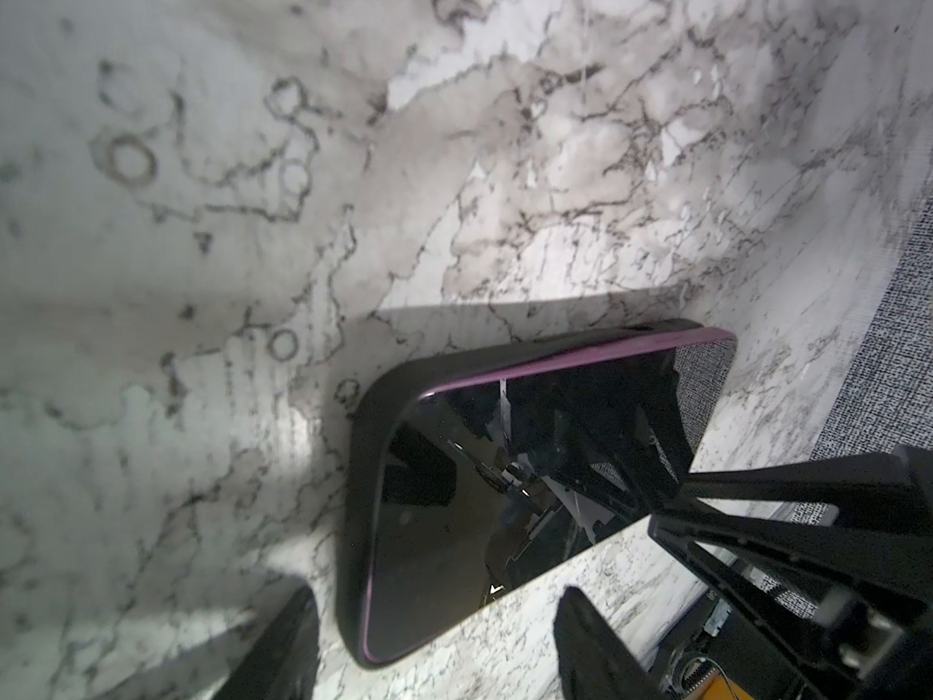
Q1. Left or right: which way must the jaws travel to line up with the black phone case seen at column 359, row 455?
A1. left

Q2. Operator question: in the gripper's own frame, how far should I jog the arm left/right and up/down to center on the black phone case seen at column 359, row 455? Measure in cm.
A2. 1.3 cm to the left, 3.6 cm up

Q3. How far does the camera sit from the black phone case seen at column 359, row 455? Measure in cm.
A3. approx. 8.5 cm

